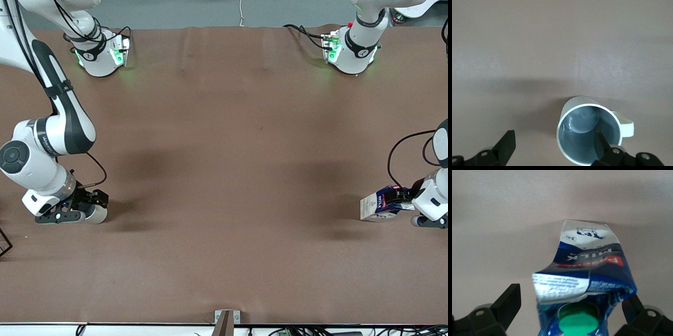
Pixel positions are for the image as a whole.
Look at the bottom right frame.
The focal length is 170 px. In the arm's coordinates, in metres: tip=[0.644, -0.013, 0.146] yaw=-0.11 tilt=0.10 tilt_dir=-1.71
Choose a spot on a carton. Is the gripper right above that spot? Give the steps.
Carton: at (586, 269)
Going straight down, the gripper lands at: (571, 295)
Offset right in the image ≈ 0.014 m
Offset up in the image ≈ 0.045 m
Image right, in the arm's axes = (cos(yaw), sin(yaw)) = (cos(-0.11), sin(-0.11)) = (0.994, -0.110)
Image up, in the arm's axes = (-sin(yaw), cos(yaw)) = (0.110, 0.994)
Move = offset right * image right + offset up * image up = 0.014 * (0.994, -0.110) + 0.045 * (0.110, 0.994) = (0.019, 0.043) m
Goal = tip + move = (0.644, -0.013) + (0.019, 0.043) = (0.663, 0.030) m
Length of the move = sqrt(0.019^2 + 0.043^2) = 0.047 m
Lined up (within 0.02 m)? 0.047 >= 0.02, so no
